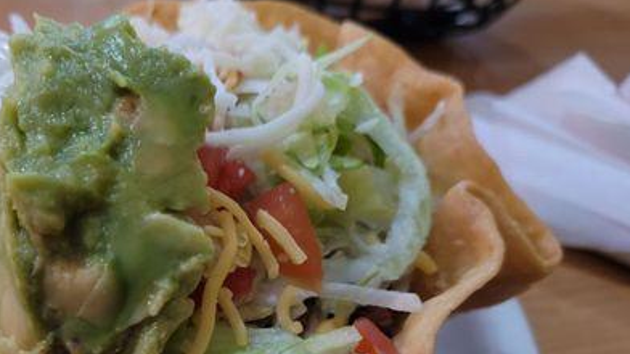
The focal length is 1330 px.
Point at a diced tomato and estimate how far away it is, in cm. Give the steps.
Position in the image: (296, 229)
Endpoints: (272, 189), (317, 288)
Size in the image = √((317 − 272)² + (288 − 189)²) = 109 px
Physical size ≈ 2.6 cm
Depth = focal length × physical size ÷ size in the image = 1330 × 2.6 ÷ 109 = 31.7 cm
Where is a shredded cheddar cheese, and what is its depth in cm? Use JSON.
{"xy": [201, 327], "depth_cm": 29.1}
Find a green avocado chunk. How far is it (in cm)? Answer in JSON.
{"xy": [95, 187], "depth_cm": 27.4}
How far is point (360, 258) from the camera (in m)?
0.326
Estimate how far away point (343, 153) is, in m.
0.341
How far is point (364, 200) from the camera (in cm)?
33.2
